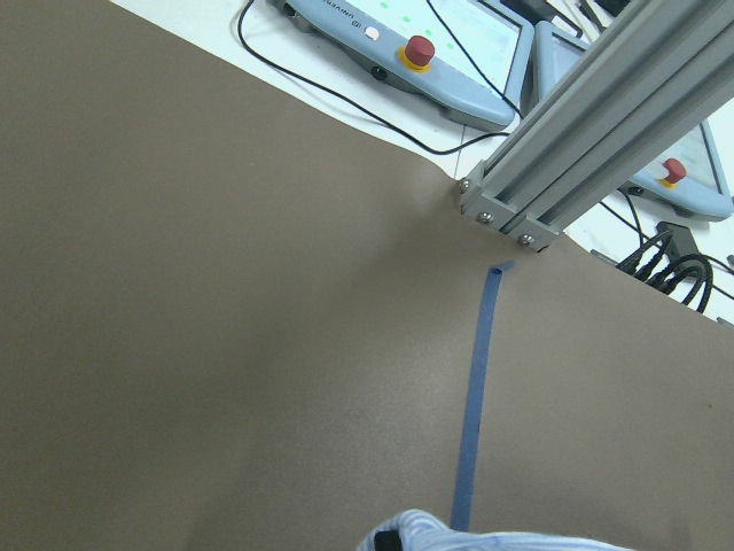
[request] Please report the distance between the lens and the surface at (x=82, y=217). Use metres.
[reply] The surface at (x=82, y=217) sits about 0.247 metres away.
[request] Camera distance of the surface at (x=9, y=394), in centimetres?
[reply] 20.1 centimetres or so.
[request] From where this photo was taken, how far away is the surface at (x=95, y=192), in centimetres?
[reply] About 25.6 centimetres from the camera.
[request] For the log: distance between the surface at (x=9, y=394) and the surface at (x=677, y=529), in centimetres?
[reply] I'd say 34.4 centimetres.
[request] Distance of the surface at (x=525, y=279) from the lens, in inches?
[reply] 13.8 inches, roughly.
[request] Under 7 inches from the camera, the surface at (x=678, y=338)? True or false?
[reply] False.
